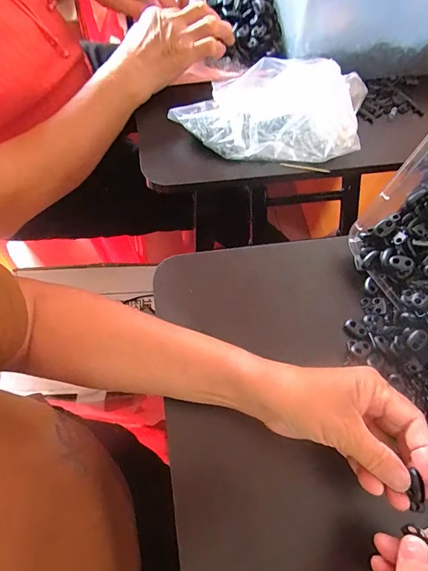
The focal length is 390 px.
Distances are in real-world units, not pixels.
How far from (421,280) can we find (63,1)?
110.1cm

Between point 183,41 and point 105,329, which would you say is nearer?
point 105,329

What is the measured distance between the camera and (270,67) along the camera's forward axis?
493 millimetres

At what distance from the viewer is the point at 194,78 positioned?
20.92 inches

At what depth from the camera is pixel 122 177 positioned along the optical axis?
537 mm

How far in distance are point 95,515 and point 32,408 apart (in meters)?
0.123

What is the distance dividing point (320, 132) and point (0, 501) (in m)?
0.460

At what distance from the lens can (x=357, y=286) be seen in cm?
41.2

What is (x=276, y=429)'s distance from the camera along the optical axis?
309 mm

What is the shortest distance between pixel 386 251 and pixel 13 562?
1.215ft

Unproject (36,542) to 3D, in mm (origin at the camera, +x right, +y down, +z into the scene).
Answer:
(-108, 157, 237)

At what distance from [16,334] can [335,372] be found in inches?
9.50

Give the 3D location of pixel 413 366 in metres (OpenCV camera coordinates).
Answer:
(0.179, 0.073, 0.350)

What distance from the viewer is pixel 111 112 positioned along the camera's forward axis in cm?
47.8

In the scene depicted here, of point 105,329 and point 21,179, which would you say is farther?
point 21,179

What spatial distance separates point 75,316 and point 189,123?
27.5 centimetres

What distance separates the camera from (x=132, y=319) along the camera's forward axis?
0.318 metres

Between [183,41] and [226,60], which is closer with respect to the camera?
[183,41]

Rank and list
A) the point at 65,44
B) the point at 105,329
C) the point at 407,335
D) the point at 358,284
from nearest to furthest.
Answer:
the point at 105,329 < the point at 407,335 < the point at 358,284 < the point at 65,44

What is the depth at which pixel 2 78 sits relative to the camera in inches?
18.62

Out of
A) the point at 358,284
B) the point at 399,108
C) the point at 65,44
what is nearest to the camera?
the point at 358,284

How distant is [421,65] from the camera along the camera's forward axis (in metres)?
0.523

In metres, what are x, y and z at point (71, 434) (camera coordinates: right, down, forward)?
(-0.112, 0.117, 0.304)
